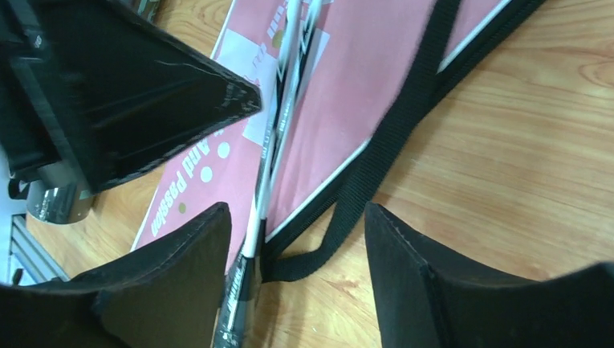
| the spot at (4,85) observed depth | 0.101 meters. |
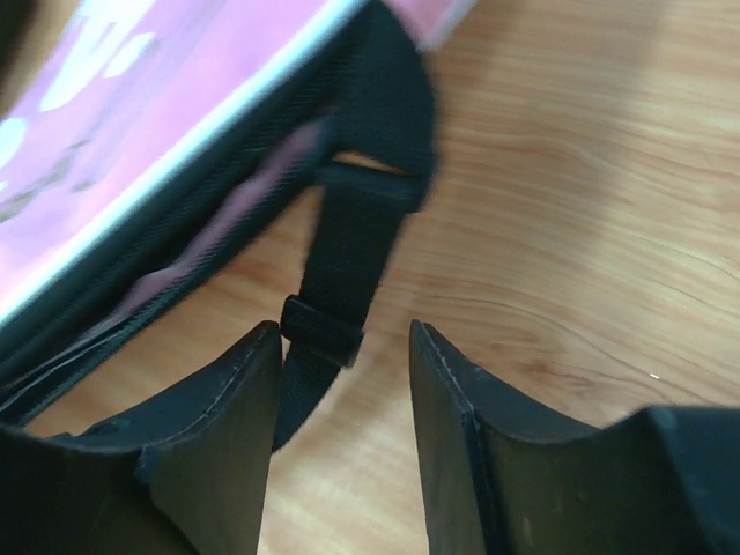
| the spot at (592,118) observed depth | 0.188 meters. |
